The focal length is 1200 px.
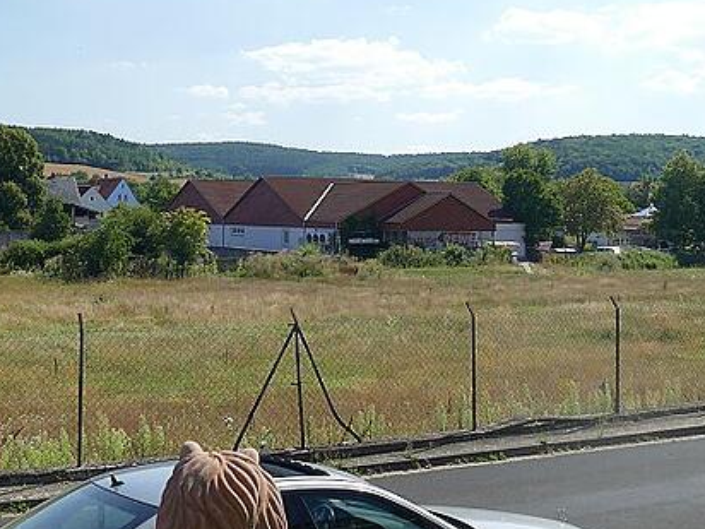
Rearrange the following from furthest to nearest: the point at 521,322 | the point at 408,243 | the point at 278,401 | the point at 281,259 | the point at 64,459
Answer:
the point at 408,243 > the point at 281,259 > the point at 521,322 > the point at 278,401 > the point at 64,459

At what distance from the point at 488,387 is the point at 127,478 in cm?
1364

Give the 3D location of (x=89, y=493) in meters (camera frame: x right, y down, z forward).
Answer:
(-1.49, 1.31, 6.71)

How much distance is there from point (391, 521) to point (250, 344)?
1859 cm

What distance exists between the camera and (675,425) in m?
17.2

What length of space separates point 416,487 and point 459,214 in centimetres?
6711

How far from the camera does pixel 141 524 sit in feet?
20.2

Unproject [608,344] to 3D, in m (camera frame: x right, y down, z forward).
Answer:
(5.71, 1.81, 27.41)

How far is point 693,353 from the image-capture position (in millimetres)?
26187

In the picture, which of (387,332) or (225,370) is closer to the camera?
(225,370)

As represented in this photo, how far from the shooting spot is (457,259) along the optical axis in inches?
2783

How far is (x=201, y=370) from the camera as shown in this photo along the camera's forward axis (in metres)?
22.1

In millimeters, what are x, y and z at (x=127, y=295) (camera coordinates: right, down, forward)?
(-7895, 1080, 41638)

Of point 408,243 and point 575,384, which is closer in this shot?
point 575,384

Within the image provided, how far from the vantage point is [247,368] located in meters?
22.4

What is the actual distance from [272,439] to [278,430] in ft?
2.58

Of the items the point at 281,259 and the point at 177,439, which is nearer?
the point at 177,439

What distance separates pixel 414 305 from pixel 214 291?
9.40 meters

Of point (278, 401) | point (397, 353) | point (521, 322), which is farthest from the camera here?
point (521, 322)

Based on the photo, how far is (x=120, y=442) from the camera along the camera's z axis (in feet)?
45.3

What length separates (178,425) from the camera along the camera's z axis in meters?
16.2

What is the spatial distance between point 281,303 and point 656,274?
31.2 metres

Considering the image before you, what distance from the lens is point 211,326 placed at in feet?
96.3
